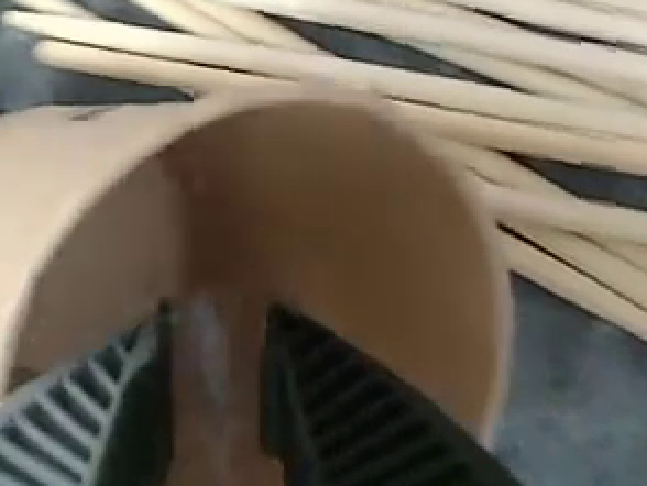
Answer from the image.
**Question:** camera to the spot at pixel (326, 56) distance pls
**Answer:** 184 mm

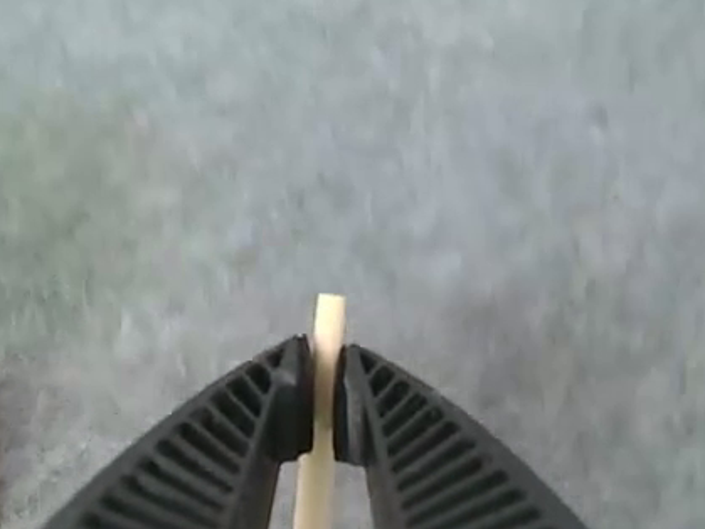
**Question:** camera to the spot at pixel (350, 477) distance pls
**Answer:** 226 mm

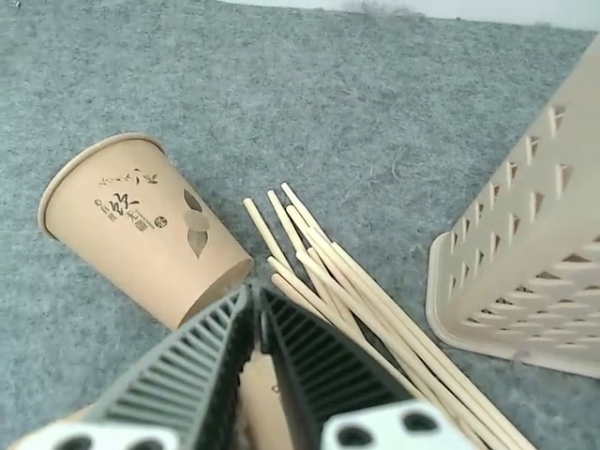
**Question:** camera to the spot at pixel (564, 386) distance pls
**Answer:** 223 mm

